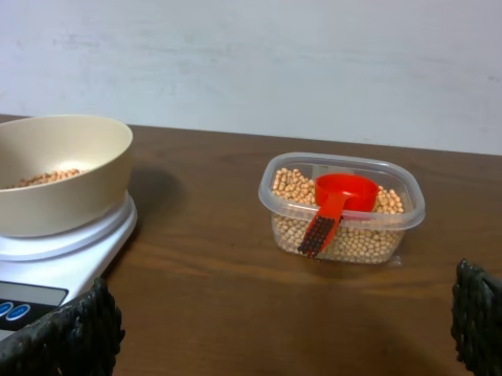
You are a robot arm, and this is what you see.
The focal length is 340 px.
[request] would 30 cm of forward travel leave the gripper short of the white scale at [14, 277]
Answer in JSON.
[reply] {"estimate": false}
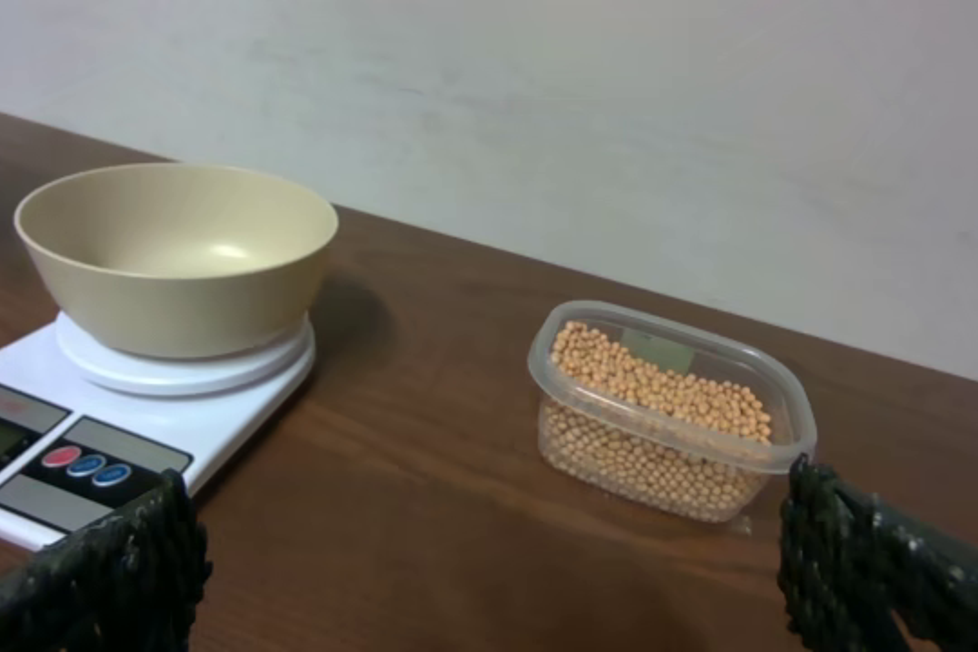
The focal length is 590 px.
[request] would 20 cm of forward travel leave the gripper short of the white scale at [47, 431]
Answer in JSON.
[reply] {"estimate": false}
